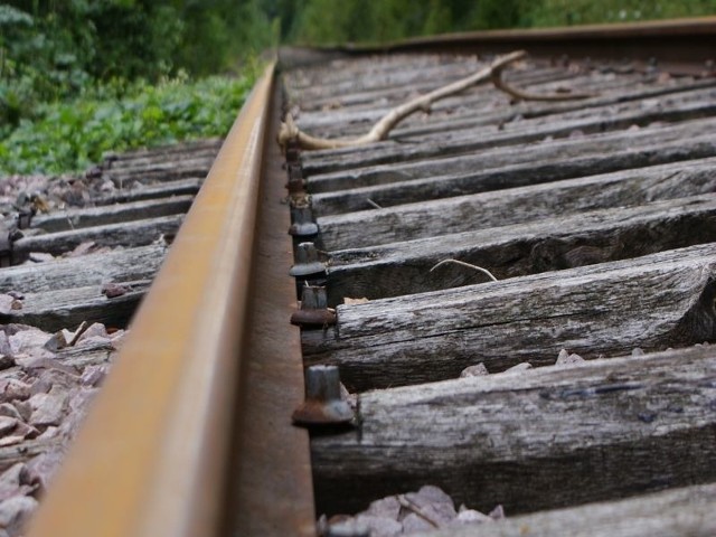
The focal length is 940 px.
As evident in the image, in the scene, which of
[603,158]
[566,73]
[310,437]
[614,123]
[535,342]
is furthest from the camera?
[566,73]

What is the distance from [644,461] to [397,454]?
0.92 ft

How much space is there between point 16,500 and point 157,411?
1.08 ft

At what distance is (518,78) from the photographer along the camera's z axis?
5.85 meters

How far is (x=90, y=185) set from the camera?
3.44 meters

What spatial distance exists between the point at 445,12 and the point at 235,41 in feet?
12.3

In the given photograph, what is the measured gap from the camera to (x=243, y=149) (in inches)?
99.0

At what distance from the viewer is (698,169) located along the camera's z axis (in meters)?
2.25

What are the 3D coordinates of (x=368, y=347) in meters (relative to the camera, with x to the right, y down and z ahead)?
(0.02, 0.12, 1.40)

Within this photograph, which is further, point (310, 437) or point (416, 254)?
point (416, 254)

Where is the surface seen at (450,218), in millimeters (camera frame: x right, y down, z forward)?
(216, -116, 2188)

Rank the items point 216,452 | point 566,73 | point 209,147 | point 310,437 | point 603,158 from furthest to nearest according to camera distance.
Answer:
point 566,73, point 209,147, point 603,158, point 310,437, point 216,452

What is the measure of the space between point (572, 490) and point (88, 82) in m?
6.18

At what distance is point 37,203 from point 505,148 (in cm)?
149

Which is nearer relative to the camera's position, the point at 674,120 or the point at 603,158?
the point at 603,158

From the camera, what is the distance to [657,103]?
3668 millimetres

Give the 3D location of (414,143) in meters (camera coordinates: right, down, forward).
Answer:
(0.21, -0.46, 3.47)

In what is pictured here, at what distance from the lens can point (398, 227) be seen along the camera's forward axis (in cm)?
215

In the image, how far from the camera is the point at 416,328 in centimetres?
142

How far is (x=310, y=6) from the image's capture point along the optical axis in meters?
32.9

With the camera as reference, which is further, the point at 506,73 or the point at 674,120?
the point at 506,73

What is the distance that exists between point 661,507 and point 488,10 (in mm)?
14323

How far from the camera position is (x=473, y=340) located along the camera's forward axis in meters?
1.41
